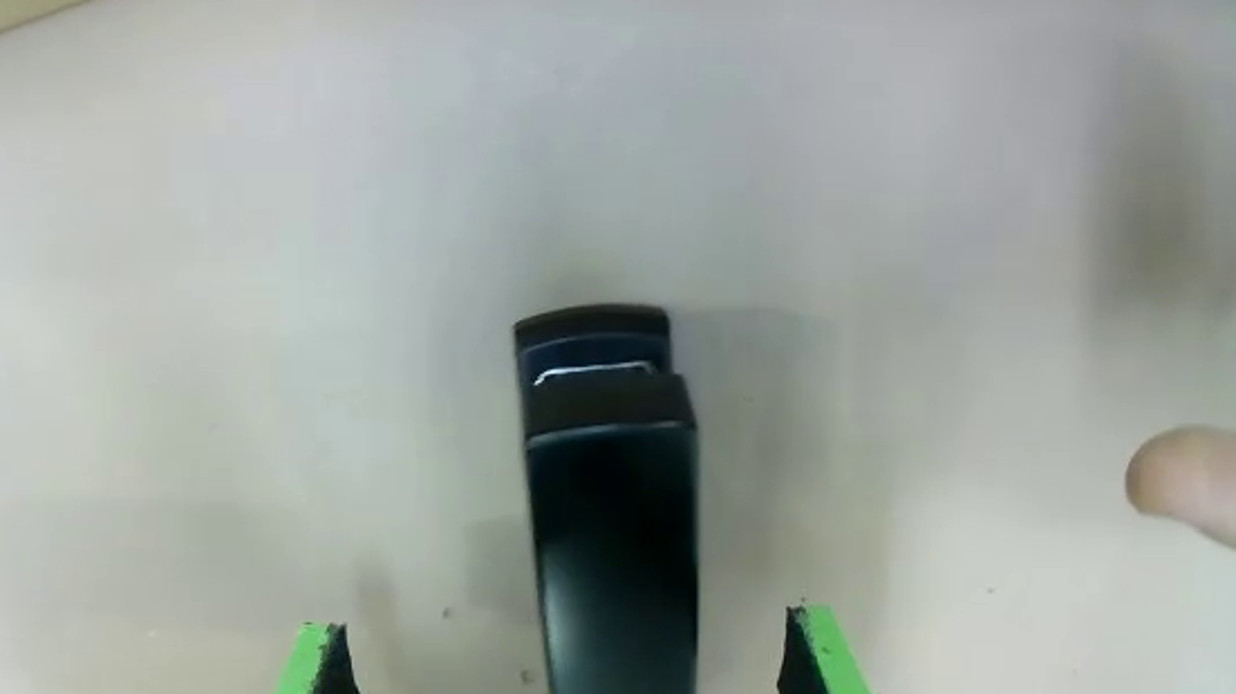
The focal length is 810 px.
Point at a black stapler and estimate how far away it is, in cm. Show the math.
Position in the image: (607, 419)
Opposite edges: (538, 581), (694, 568)
Size in the image = sqrt((694 - 538)**2 + (581 - 568)**2) = 157 px
True size ~ 2.6 cm
Distance = focal length * true size / size in the image = 810 * 2.6 / 157 = 13.4 cm
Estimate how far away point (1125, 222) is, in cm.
16.2
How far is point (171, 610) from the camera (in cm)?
19.1
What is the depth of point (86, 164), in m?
0.162
